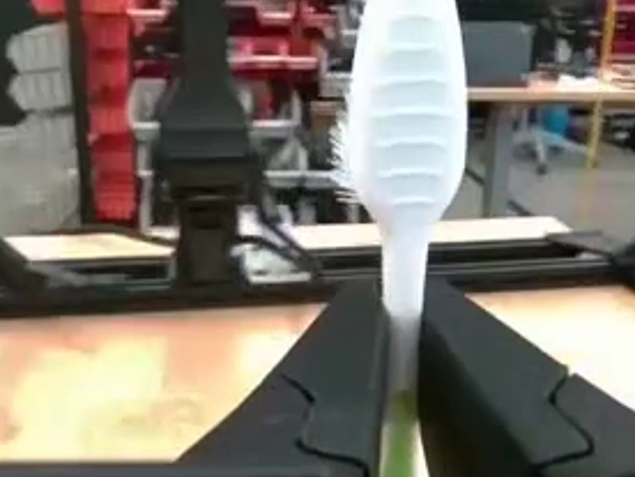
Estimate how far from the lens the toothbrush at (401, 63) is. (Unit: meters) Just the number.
0.10
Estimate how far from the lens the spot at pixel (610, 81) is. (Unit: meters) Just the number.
2.32
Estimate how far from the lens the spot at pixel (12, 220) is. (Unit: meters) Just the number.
2.92
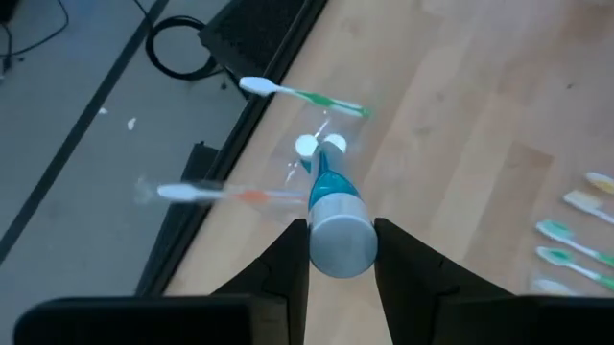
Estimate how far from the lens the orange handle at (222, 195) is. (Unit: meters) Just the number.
0.28
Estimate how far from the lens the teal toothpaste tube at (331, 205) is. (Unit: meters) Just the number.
0.10
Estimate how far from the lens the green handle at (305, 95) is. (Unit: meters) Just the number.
0.31
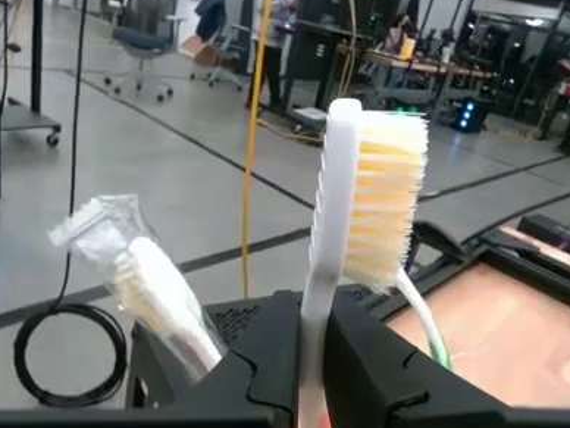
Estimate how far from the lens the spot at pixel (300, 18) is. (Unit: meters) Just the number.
4.19
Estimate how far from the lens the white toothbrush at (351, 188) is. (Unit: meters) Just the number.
0.08
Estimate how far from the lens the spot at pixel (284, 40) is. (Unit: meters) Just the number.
4.49
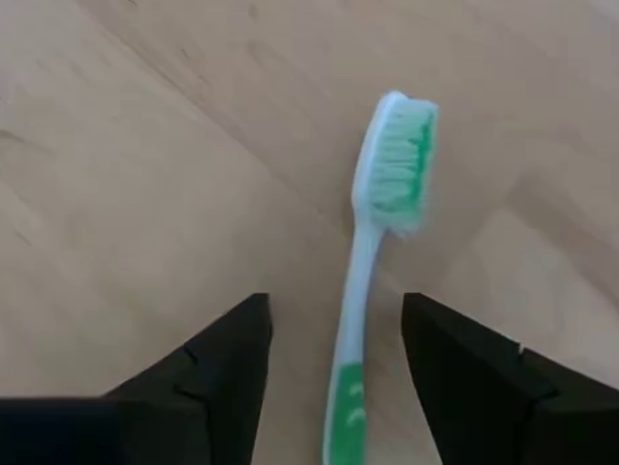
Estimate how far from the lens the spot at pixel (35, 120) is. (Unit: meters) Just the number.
0.10
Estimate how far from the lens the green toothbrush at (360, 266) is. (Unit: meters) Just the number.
0.11
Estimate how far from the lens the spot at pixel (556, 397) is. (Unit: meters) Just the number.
0.06
